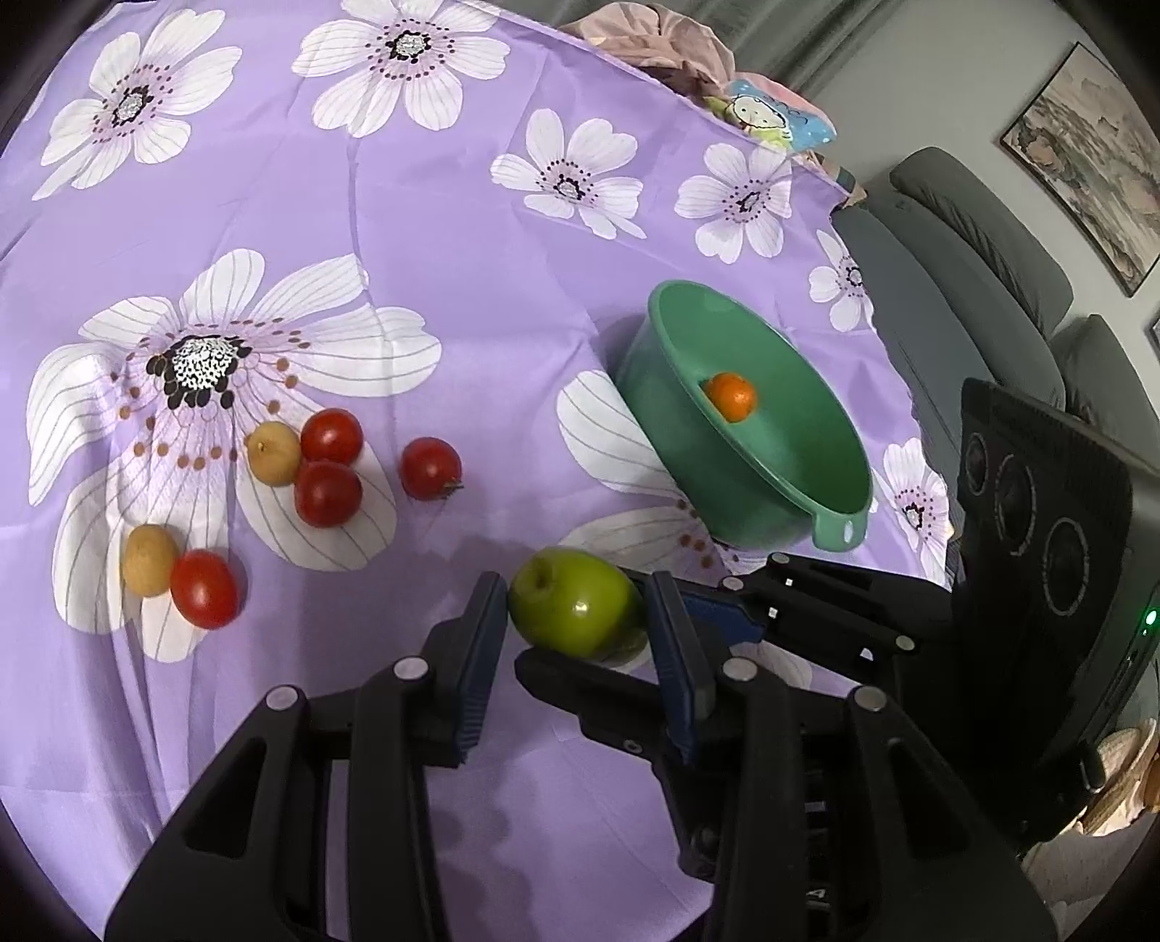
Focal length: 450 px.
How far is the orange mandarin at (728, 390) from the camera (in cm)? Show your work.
True span ≈ 4.3 cm
Opposite edges: (717, 374), (748, 417)
Span in pixels = √((748 - 717)² + (417 - 374)²) = 53 px
Distance from the camera = focal length · true span / span in pixels = 450 · 4.3 / 53 = 36.5 cm
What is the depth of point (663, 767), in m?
0.08
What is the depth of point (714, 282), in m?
0.61
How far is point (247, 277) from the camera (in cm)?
19.7
